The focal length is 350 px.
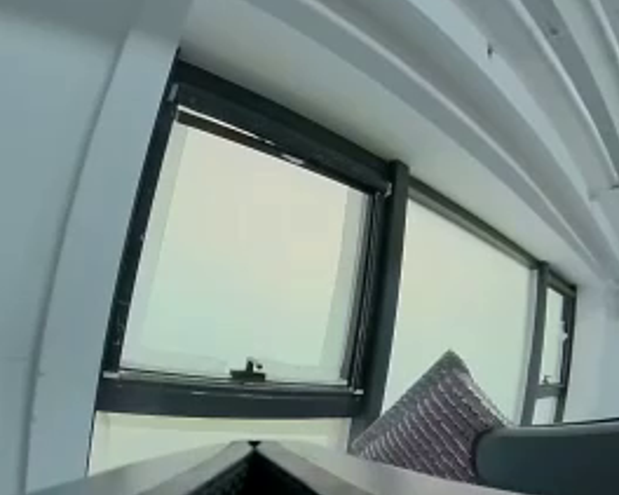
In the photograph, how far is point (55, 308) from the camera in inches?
16.87

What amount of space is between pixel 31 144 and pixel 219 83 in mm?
633

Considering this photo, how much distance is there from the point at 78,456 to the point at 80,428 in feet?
0.158

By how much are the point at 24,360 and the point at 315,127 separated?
40.87 inches

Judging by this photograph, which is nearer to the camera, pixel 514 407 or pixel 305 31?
pixel 305 31

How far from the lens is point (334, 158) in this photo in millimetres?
1178

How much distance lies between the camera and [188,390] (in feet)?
2.708

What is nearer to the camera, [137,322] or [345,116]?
[137,322]

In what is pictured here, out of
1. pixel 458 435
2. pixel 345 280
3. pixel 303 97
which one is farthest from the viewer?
pixel 345 280

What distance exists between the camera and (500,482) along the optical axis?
0.407 feet

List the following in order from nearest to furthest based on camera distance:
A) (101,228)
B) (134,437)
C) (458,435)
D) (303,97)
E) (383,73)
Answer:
(458,435)
(101,228)
(134,437)
(383,73)
(303,97)

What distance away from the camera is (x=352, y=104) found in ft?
3.405

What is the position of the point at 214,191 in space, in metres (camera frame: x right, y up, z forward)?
(-0.270, 0.165, 0.984)

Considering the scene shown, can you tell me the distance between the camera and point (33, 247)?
0.429 metres

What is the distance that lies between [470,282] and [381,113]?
1.058 m

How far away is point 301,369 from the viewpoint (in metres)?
1.123

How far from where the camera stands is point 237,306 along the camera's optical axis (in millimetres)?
1008

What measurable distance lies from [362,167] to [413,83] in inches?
13.21

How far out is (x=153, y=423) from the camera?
0.791m

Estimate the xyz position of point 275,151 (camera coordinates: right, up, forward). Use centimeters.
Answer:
(-9.9, 29.5, 106.0)

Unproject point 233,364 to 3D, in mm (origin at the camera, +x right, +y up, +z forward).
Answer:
(-219, -346, 982)

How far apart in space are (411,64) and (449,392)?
1.132 metres

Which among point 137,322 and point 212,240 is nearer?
point 137,322
